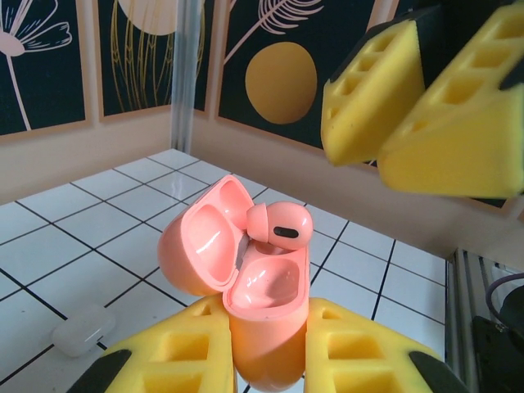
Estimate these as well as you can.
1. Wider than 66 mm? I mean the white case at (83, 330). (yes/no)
No
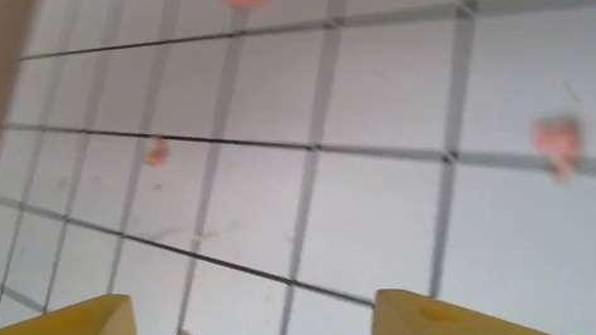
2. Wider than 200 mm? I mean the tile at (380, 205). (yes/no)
No
